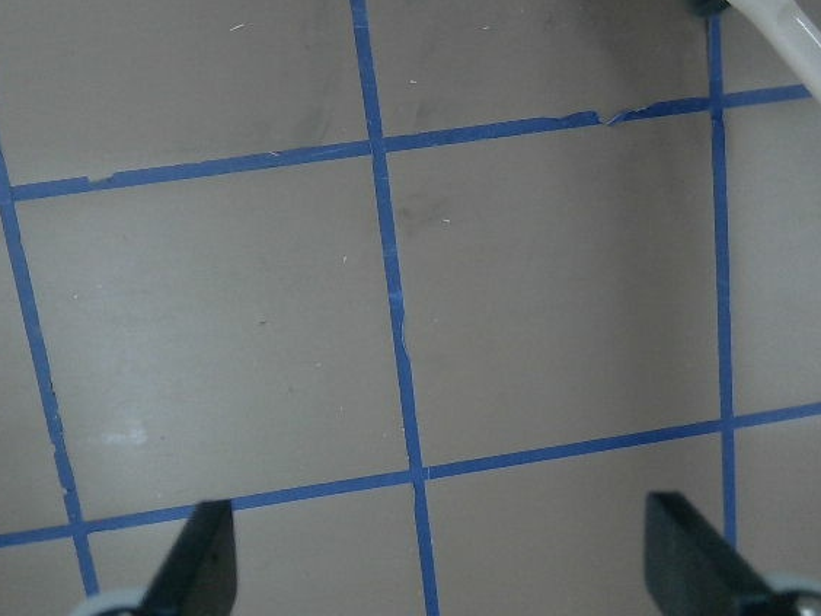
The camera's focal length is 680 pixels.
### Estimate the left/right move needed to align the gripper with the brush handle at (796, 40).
Right 231 millimetres.

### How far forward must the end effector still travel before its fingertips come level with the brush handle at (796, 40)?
260 millimetres.

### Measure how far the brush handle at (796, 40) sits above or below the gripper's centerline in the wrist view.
Up 168 millimetres.

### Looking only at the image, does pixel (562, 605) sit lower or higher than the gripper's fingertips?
Lower.

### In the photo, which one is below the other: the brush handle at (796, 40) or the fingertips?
The fingertips.

